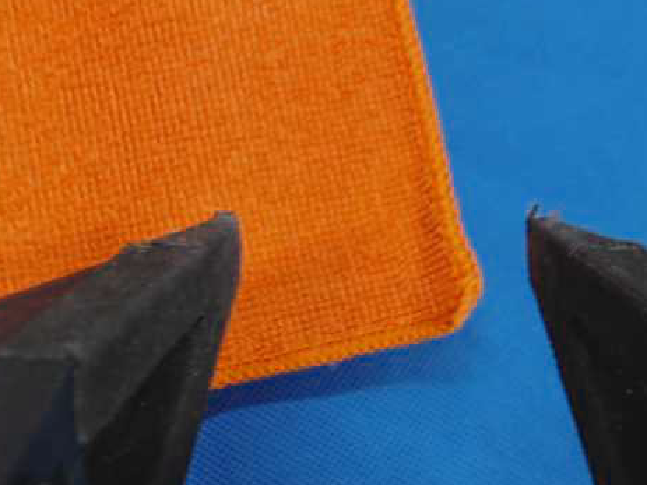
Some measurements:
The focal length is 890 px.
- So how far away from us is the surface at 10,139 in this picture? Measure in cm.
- Approximately 20.1 cm.
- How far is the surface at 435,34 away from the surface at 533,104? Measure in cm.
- Approximately 3.0 cm.
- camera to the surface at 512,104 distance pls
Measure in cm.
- Approximately 22.2 cm.
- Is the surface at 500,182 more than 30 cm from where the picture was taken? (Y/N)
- N.
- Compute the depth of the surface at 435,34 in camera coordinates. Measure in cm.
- Approximately 22.2 cm.
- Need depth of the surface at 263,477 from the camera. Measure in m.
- Approximately 0.199 m.
